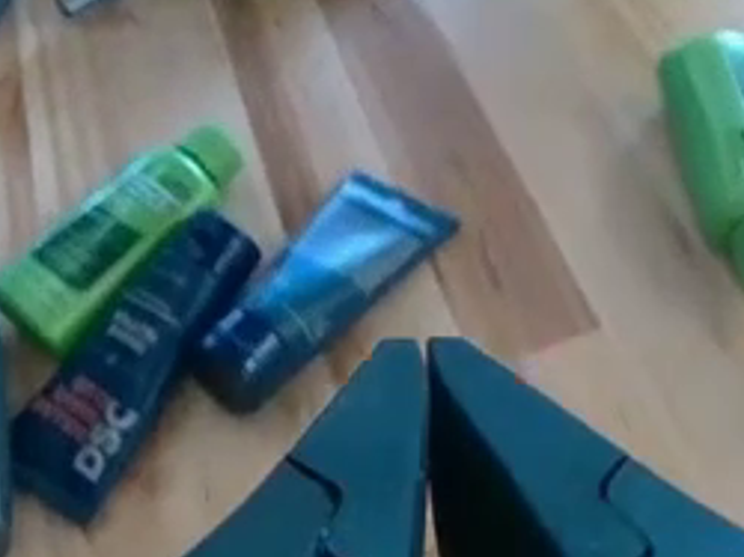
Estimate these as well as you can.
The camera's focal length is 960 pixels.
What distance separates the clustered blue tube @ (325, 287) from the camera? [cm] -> Around 30.3 cm
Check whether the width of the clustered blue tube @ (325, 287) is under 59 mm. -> Yes
